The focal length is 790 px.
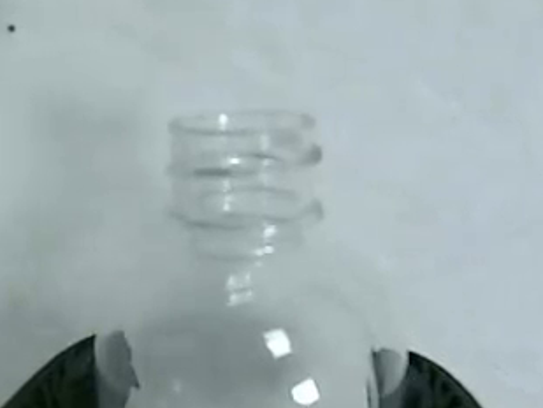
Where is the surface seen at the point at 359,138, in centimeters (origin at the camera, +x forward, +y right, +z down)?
(16.0, 1.7, -1.3)

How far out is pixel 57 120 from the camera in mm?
149

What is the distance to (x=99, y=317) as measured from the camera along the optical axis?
0.15 m

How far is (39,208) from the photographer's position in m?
0.15

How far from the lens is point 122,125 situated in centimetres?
15.1

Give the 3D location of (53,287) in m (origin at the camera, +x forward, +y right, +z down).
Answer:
(0.151, -0.042, 0.016)

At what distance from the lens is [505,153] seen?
0.17 meters

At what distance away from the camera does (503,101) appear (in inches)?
6.47

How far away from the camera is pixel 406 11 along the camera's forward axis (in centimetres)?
16.0

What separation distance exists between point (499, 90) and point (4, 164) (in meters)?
0.10

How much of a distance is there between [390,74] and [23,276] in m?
0.08

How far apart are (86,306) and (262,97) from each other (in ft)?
0.17

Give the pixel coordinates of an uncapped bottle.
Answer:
(246, 211)

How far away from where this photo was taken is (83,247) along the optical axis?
0.15 m
